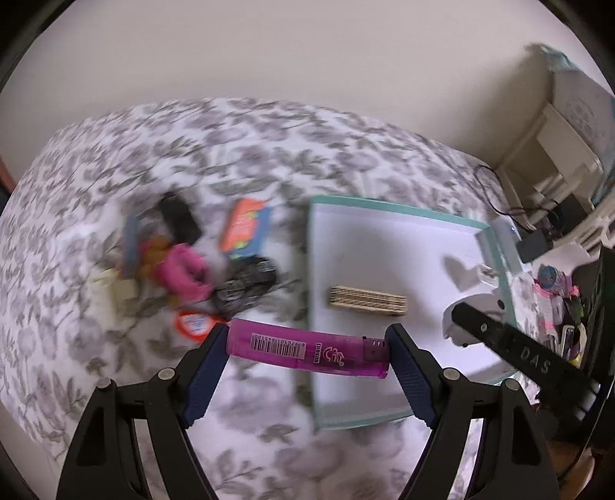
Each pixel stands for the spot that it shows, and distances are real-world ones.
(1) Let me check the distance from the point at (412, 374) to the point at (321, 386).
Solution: 14.4 centimeters
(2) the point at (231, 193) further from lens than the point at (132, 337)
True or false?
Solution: true
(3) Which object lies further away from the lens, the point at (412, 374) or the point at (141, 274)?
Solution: the point at (141, 274)
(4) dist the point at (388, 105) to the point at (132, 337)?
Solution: 58.0 centimeters
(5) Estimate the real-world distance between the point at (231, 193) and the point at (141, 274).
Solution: 14.2 centimeters
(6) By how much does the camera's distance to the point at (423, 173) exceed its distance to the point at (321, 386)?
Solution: 15.2 centimeters
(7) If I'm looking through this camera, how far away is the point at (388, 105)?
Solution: 39.5 centimeters
